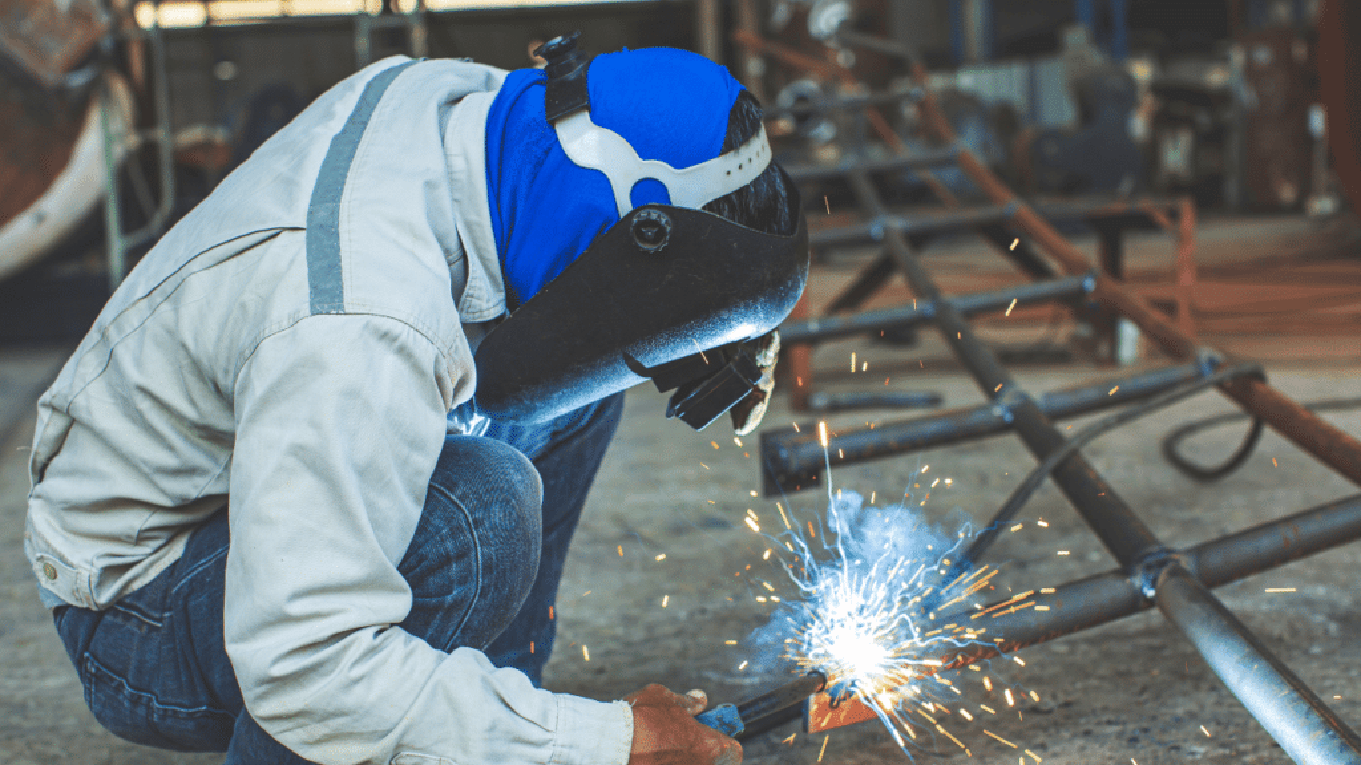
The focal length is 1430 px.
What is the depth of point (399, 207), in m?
0.986
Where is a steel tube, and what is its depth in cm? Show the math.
Position in the image: (945, 429)
Edge pixels: (766, 466), (1202, 372)
Size in the image = √((1202 - 766)² + (466 - 372)²) = 446 px
Actual size ≈ 50.0 cm
Depth = focal length × actual size / size in the image = 1430 × 50.0 / 446 = 160.3 cm
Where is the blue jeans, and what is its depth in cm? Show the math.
Position in the image: (443, 569)
Edge pixels: (88, 700), (618, 423)
Size in the image = √((618 - 88)² + (700 - 423)²) = 598 px
Actual size ≈ 44.7 cm
Depth = focal length × actual size / size in the image = 1430 × 44.7 / 598 = 106.9 cm
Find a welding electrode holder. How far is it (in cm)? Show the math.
Position in the image: (763, 708)
Edge pixels: (711, 727), (827, 681)
Size in the image = √((827 - 711)² + (727 - 681)²) = 125 px
Actual size ≈ 10.0 cm
Depth = focal length × actual size / size in the image = 1430 × 10.0 / 125 = 114.4 cm
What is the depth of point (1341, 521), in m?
1.328
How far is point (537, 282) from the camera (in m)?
1.062
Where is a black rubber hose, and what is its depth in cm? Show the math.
Position in the image: (1069, 450)
Edge pixels: (921, 606), (1254, 364)
Size in the image = √((1254 - 921)² + (606 - 364)²) = 412 px
Actual size ≈ 42.4 cm
Depth = focal length × actual size / size in the image = 1430 × 42.4 / 412 = 147.2 cm
